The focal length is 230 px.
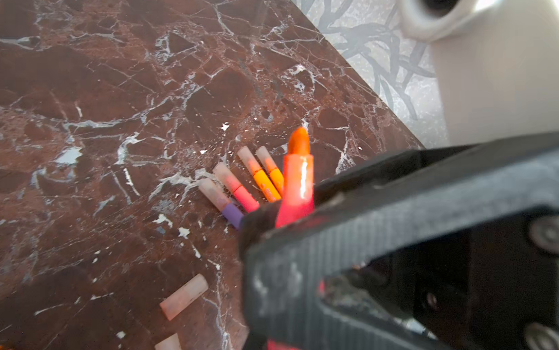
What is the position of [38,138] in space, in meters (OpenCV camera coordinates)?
(-0.223, -0.032, 0.230)

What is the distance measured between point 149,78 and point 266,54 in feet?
0.724

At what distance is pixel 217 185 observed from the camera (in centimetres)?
27.0

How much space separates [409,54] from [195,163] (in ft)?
1.817

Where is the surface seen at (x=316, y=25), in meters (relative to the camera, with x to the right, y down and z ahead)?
(0.111, -0.412, 0.665)

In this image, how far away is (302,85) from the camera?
1.440ft

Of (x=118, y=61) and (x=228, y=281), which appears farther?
(x=118, y=61)

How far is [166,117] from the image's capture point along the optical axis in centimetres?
29.2

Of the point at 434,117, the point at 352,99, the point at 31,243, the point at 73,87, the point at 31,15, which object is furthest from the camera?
the point at 434,117

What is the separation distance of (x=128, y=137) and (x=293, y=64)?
32.7 centimetres

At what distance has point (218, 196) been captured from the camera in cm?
25.2

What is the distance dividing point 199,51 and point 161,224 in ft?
0.876

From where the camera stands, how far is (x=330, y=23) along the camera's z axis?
63.5cm

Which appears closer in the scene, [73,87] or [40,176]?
[40,176]

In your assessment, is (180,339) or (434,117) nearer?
(180,339)

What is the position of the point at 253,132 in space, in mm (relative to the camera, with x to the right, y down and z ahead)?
(-37, -57, 333)

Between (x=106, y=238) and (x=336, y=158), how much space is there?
11.98 inches

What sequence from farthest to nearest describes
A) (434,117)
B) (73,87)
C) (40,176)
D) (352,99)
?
(434,117) > (352,99) > (73,87) > (40,176)

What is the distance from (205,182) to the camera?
25.9 cm

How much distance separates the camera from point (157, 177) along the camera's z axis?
0.252 meters

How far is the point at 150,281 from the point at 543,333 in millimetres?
239

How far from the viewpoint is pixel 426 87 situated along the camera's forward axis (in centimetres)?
53.5

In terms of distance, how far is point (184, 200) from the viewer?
251 millimetres
